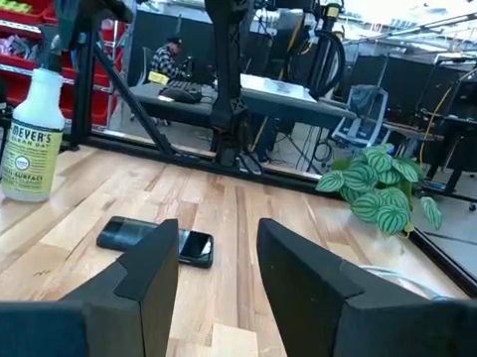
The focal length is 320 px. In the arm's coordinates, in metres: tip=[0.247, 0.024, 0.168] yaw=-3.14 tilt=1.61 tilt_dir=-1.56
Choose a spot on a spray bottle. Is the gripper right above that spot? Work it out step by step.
Spray bottle: pixel (29, 140)
Going straight down, the gripper lands: below the picture
Offset right in the picture: about -0.220 m
Offset up in the picture: about 0.334 m
Picture right, in the arm's axes = (cos(yaw), sin(yaw)) = (cos(-3.14), sin(-3.14)) = (-1.000, -0.002)
Picture up, in the arm's axes = (-sin(yaw), cos(yaw)) = (0.002, -1.000)
Move = offset right * picture right + offset up * picture up = -0.220 * (-1.000, -0.002) + 0.334 * (0.002, -1.000) = (0.221, -0.334) m
Goal = tip + move = (0.247, 0.024) + (0.221, -0.334) = (0.468, -0.310) m
Length of the move = sqrt(0.221^2 + (-0.334)^2) = 0.400 m
Lined up (within 0.02 m)? 0.400 >= 0.02, so no
